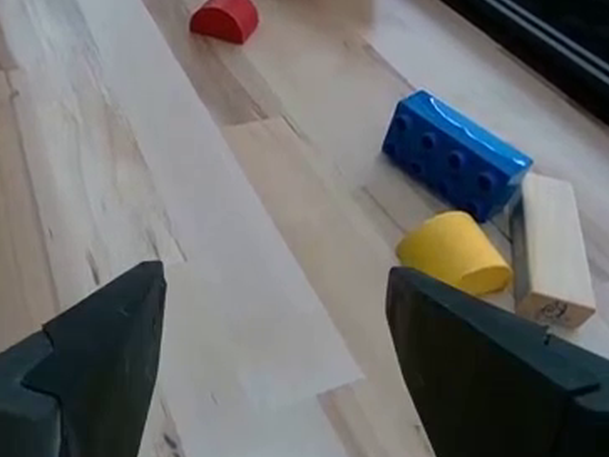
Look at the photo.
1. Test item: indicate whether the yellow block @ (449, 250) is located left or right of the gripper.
right
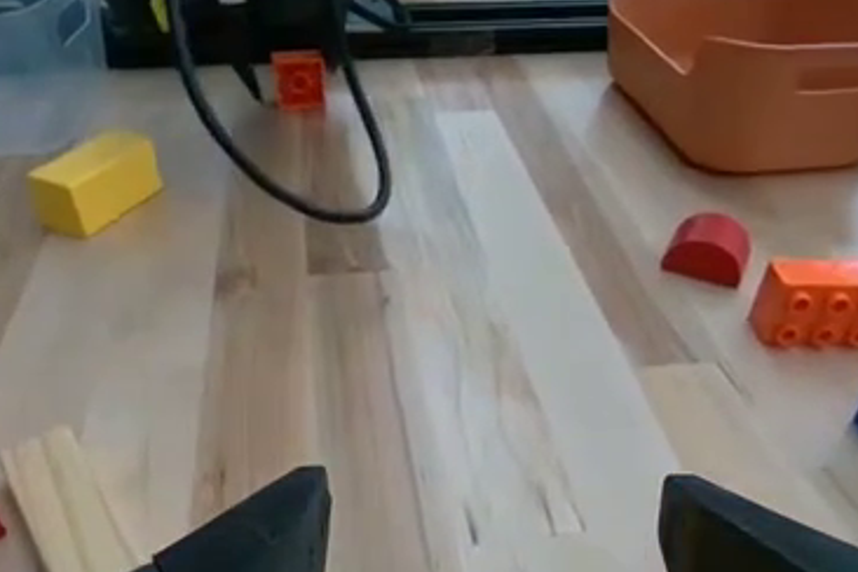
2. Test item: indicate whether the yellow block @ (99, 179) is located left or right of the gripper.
left
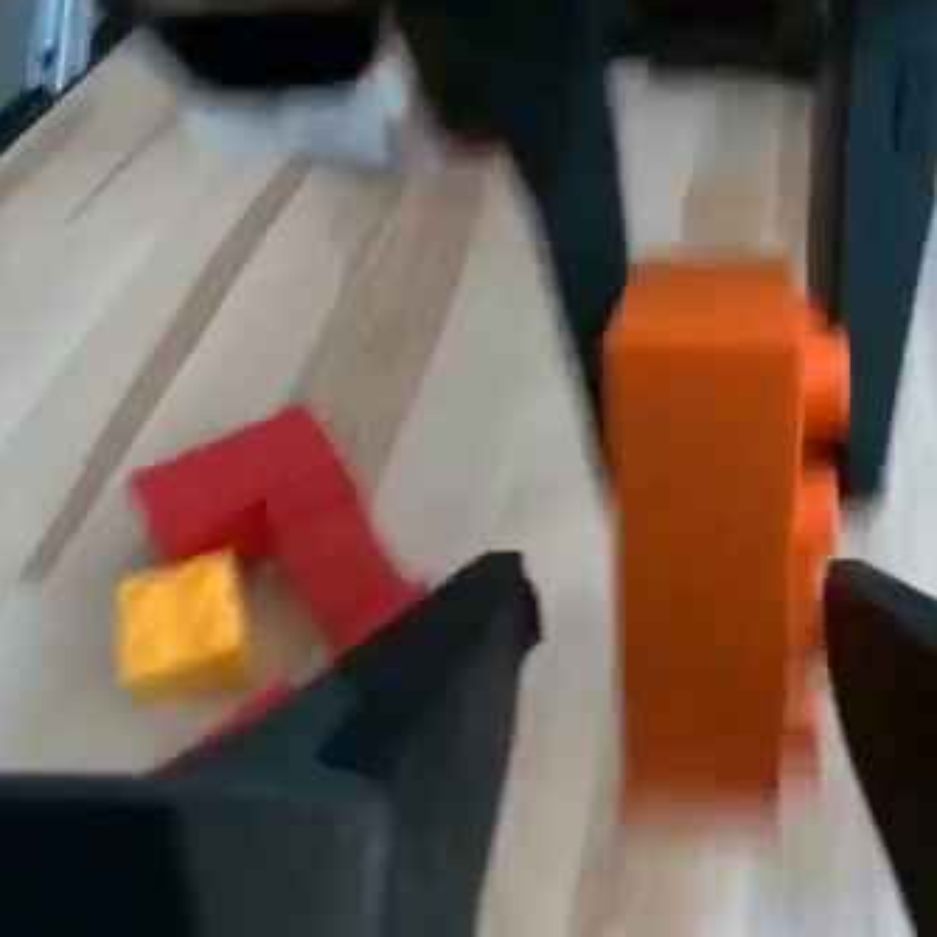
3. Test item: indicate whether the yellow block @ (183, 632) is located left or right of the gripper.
left
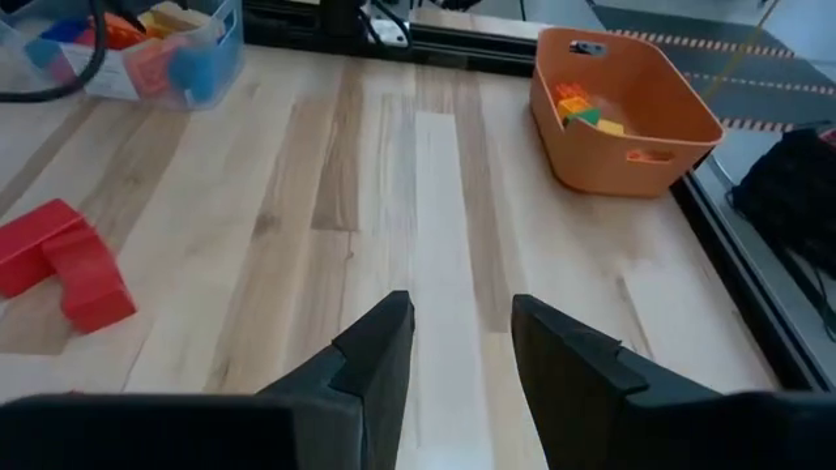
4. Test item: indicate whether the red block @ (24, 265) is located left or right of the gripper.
left
